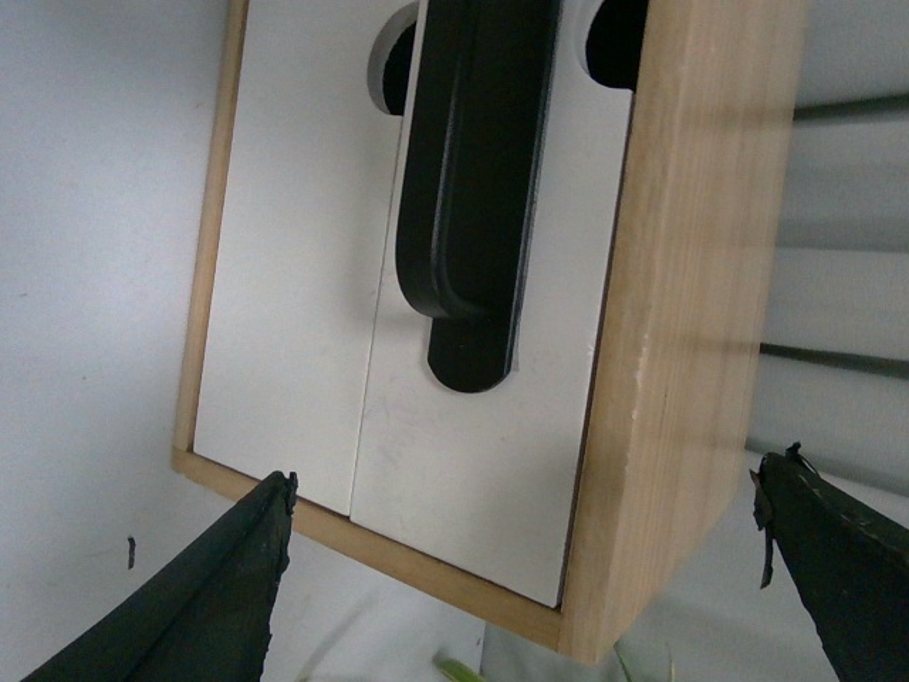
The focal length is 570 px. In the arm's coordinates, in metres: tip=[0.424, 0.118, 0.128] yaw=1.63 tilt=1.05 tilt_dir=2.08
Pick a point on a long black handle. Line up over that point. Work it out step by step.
Long black handle: at (469, 191)
Spot straight below the gripper: (5, 356)
Gap right in the picture: about 0.047 m
Gap up in the picture: about 0.056 m
Picture right, in the arm's axes = (cos(yaw), sin(yaw)) = (cos(1.63), sin(1.63)) = (-0.059, 0.998)
Picture up, in the arm's axes = (-sin(yaw), cos(yaw)) = (-0.998, -0.059)
Move = gap right * picture right + gap up * picture up = 0.047 * (-0.059, 0.998) + 0.056 * (-0.998, -0.059) = (-0.059, 0.044) m
New position = tip + move = (0.424, 0.118) + (-0.059, 0.044) = (0.365, 0.162) m
Distance to move = sqrt((-0.059)^2 + 0.044^2) = 0.074 m
Lined up already (within 0.02 m)? 0.074 >= 0.02, so no
